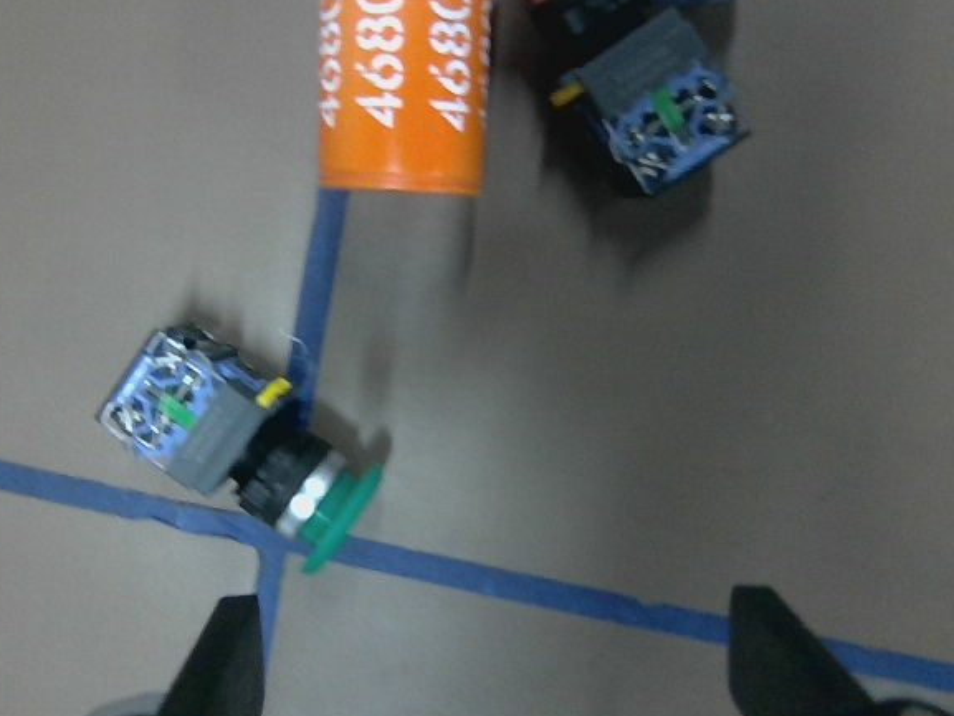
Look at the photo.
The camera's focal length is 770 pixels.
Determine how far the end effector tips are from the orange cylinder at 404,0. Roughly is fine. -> 14 centimetres
